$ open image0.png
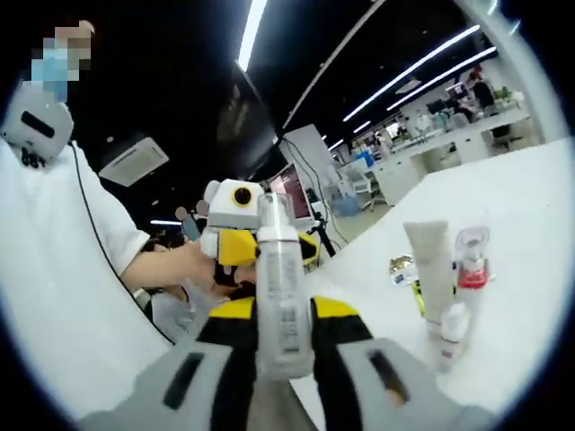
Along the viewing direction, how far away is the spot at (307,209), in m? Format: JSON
{"estimate_m": 0.69}
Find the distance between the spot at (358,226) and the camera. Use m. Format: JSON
{"estimate_m": 2.85}
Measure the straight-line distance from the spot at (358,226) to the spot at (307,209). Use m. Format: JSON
{"estimate_m": 2.43}
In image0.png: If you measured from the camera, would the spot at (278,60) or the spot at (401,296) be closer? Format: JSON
{"estimate": "spot at (401,296)"}
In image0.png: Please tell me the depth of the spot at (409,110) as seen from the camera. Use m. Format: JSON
{"estimate_m": 3.91}
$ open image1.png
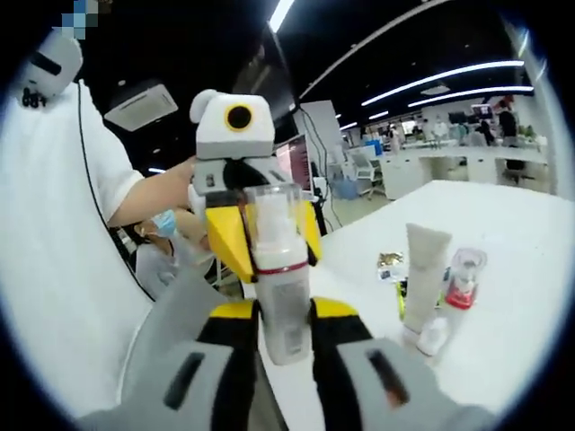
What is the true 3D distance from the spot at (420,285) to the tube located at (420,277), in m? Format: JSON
{"estimate_m": 0.01}
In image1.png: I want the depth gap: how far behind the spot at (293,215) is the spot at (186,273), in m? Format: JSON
{"estimate_m": 0.23}
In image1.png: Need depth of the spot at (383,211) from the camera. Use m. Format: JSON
{"estimate_m": 0.71}
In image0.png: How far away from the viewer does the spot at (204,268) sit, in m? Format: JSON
{"estimate_m": 0.25}
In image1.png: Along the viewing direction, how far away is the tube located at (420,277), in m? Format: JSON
{"estimate_m": 0.17}
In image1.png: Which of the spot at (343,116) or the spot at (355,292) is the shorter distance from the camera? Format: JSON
{"estimate": "spot at (355,292)"}
